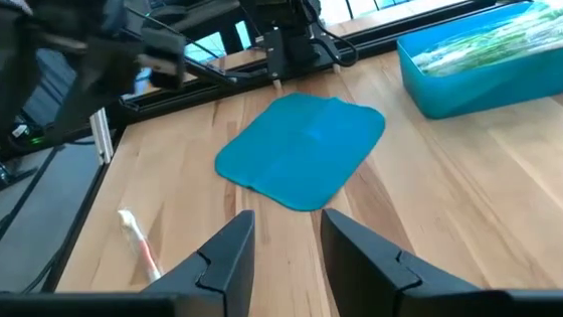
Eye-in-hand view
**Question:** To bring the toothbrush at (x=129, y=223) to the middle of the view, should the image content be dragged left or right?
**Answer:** right

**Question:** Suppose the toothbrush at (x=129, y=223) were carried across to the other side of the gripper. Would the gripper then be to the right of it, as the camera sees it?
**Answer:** no

